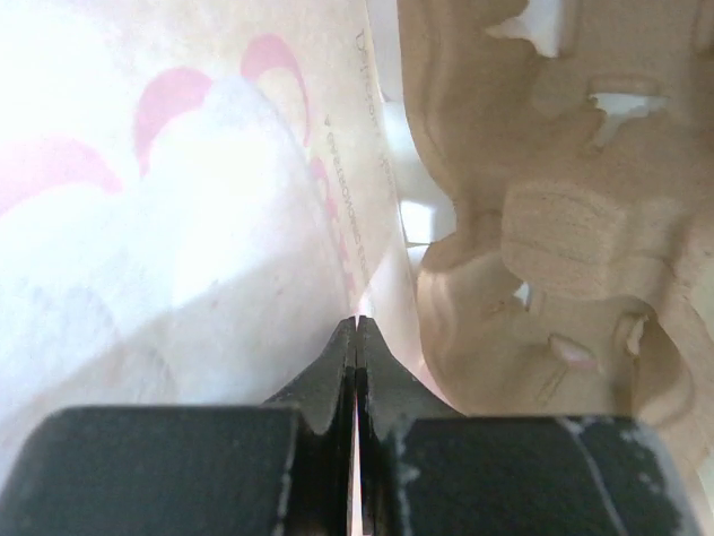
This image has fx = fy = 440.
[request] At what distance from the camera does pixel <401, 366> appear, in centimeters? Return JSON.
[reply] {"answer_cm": 9.8}
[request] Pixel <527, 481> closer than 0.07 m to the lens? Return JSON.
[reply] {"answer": true}
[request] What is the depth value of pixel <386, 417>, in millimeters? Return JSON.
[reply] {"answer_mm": 69}
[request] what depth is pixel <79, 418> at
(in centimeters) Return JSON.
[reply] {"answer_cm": 3.4}
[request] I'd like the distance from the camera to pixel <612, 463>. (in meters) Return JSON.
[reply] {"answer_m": 0.031}
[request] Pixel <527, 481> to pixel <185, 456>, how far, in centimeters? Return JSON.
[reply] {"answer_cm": 2.4}
